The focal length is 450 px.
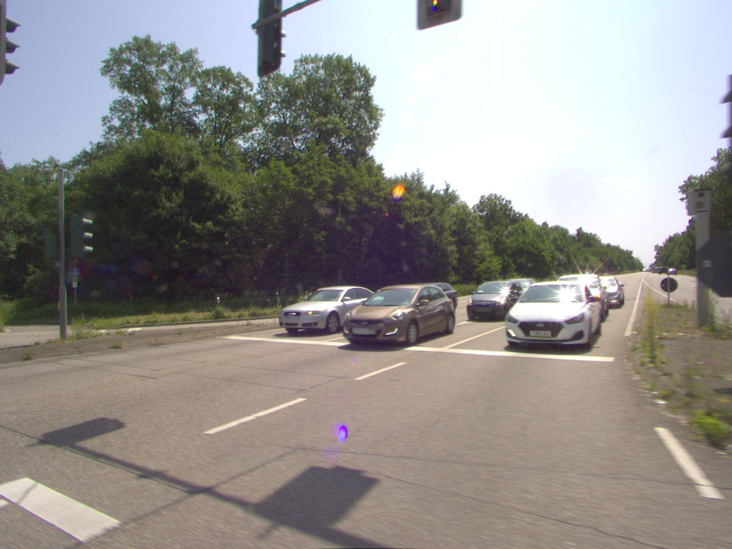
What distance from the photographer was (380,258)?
34667mm

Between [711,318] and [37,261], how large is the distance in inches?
1555

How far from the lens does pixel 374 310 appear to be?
1101cm

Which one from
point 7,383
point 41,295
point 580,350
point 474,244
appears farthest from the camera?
point 474,244

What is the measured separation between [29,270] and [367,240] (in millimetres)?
25271

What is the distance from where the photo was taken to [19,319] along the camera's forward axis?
24262mm

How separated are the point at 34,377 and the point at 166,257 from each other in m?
21.0

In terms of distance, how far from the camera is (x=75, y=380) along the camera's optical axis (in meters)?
7.61

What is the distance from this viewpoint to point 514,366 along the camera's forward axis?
804 centimetres

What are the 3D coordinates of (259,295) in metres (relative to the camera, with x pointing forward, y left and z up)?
(28.13, 6.63, -1.28)

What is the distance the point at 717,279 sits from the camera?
20.5 ft

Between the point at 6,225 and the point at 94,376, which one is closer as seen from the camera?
the point at 94,376

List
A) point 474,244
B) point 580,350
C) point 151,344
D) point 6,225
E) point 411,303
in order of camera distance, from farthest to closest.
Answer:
1. point 474,244
2. point 6,225
3. point 151,344
4. point 411,303
5. point 580,350

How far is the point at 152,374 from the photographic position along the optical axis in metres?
8.12

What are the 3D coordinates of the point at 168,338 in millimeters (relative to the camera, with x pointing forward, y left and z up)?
(12936, 5695, -1767)

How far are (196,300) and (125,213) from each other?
21.5 ft

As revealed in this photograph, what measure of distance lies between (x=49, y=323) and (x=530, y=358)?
80.8 feet

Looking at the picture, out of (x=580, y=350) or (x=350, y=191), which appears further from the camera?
(x=350, y=191)

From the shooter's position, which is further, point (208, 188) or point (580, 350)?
point (208, 188)

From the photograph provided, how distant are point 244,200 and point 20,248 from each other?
1627cm

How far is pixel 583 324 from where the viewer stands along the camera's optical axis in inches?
368

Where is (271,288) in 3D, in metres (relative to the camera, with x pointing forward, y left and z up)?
(30.83, 6.47, -0.94)

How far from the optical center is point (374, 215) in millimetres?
32745
